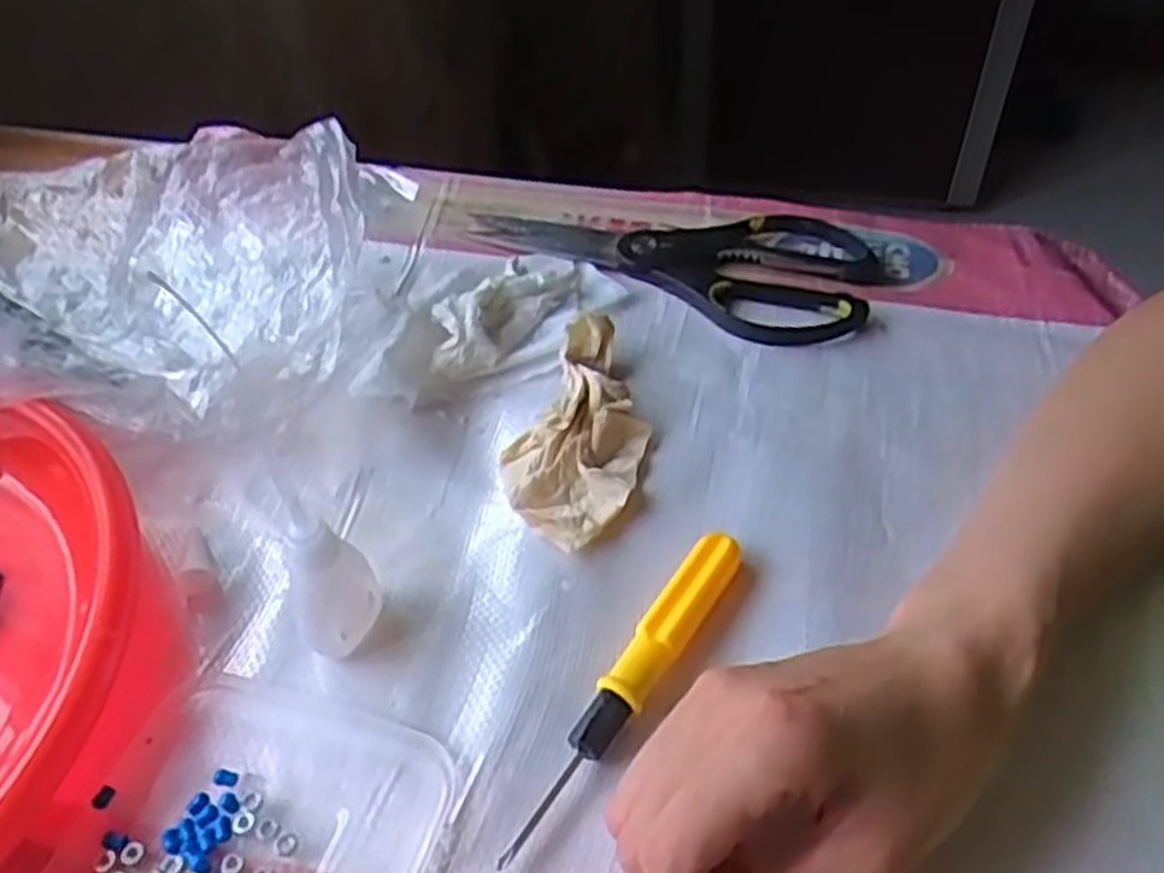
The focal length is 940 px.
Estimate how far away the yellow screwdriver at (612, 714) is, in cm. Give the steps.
Opposite edges: (733, 537), (498, 869)
Real span parallel to the image plane ≈ 14.4 cm
Span in the image = √((733 − 498)² + (869 − 537)²) = 407 px
Depth = focal length × real span / span in the image = 940 × 14.4 / 407 = 33.3 cm
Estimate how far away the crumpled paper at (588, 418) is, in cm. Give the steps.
Opposite edges: (611, 320), (513, 510)
Real span parallel to the image plane ≈ 9.3 cm
Span in the image = √((611 − 513)² + (510 − 320)²) = 214 px
Depth = focal length × real span / span in the image = 940 × 9.3 / 214 = 40.9 cm
